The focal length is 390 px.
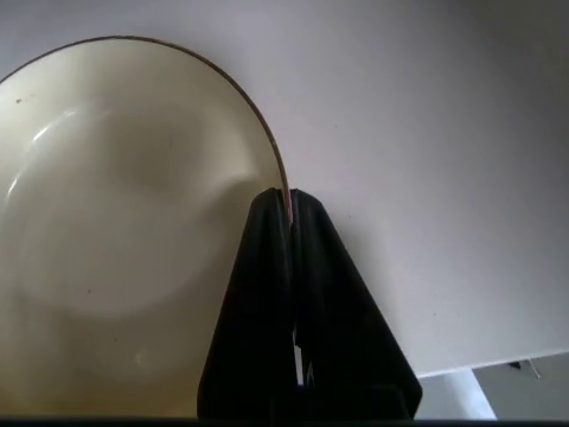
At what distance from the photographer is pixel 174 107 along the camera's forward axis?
6.18 inches

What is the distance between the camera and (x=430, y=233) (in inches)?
5.44

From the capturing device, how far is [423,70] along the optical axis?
0.499 feet

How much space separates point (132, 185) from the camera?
6.58 inches

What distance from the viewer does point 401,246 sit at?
0.138m

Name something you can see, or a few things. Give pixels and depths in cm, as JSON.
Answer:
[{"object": "plate", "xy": [81, 225], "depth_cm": 16.7}]

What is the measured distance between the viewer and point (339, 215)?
0.143 metres

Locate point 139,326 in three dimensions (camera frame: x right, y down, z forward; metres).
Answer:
(-0.061, 0.047, 0.157)

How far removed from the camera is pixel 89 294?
161mm

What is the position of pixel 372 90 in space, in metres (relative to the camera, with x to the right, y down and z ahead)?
(0.034, -0.048, 0.153)

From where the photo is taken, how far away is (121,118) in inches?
6.49

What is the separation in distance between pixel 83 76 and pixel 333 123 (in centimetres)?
10.6

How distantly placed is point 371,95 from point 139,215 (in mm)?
108

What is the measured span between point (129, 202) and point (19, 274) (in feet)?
0.186

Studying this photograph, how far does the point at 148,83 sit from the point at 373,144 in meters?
0.094
